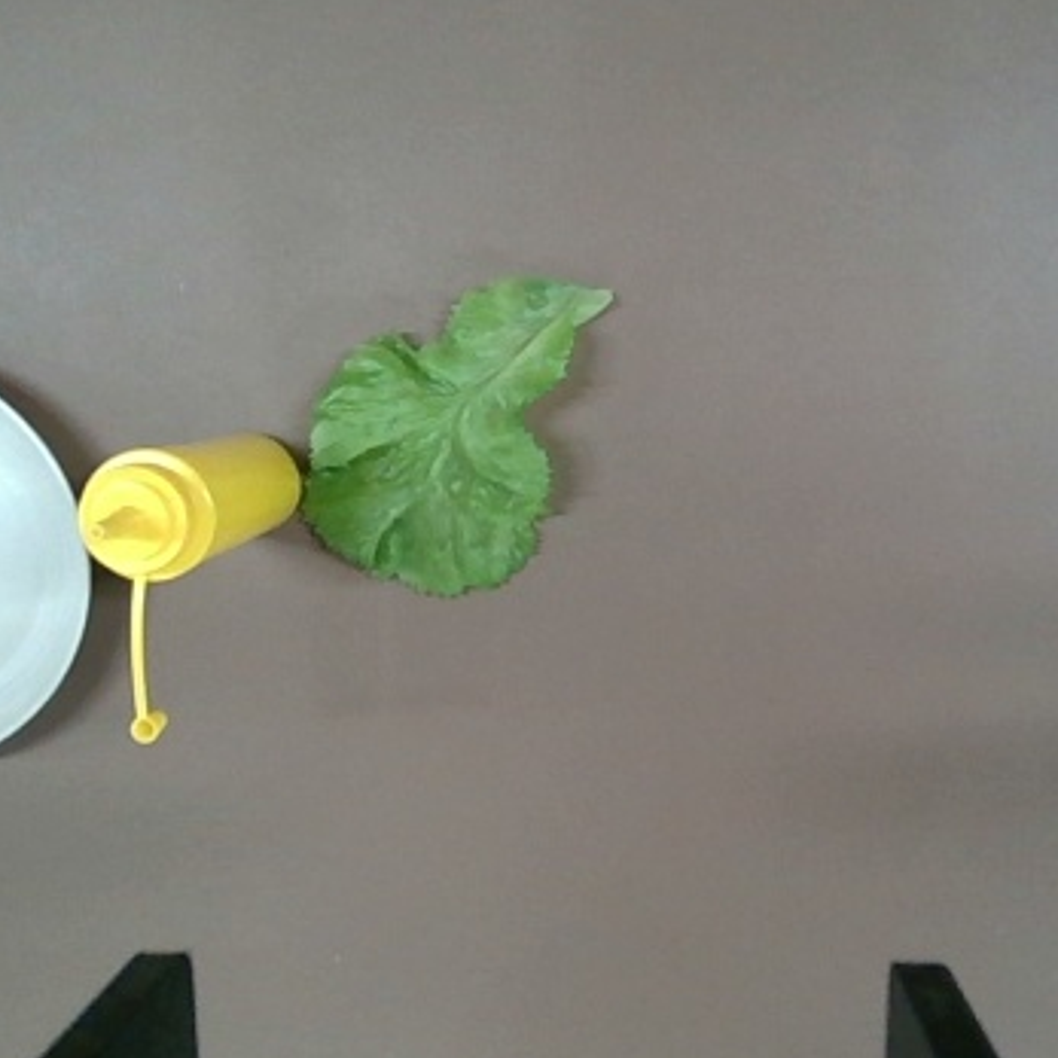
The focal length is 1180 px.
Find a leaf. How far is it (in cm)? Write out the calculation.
Location: (428, 471)
Edges: (396, 576), (483, 288)
Size in the image = √((483 - 396)² + (576 - 288)²) = 301 px
Physical size ≈ 14.0 cm
Distance from the camera = focal length · physical size / size in the image = 1180 · 14.0 / 301 = 54.9 cm
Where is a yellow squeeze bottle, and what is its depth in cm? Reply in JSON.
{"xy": [172, 507], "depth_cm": 40.9}
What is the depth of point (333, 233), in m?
0.537
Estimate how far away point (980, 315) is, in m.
0.547
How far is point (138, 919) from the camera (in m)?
0.589
